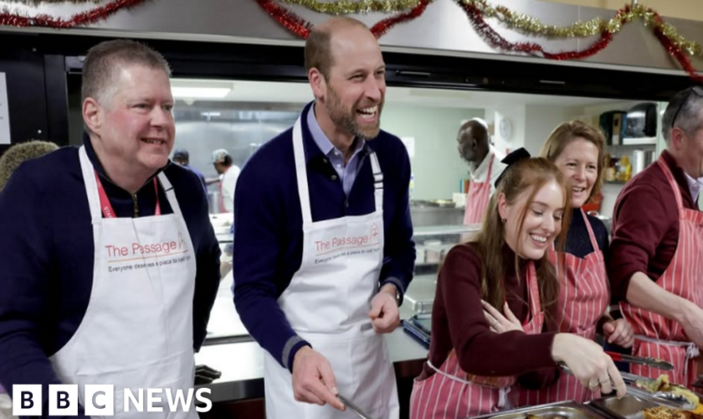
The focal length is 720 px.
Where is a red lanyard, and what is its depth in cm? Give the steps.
Location: (109, 205)
Endpoints: (100, 198), (158, 201)
Apparent span = sqrt((158 - 100)^2 + (201 - 198)^2) = 58 px
Actual span ≈ 12.0 cm
Depth = focal length * actual span / apparent span = 720 * 12.0 / 58 = 149.0 cm
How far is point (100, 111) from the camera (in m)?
1.420
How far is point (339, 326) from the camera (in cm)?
166.0
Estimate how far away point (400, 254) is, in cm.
182.4
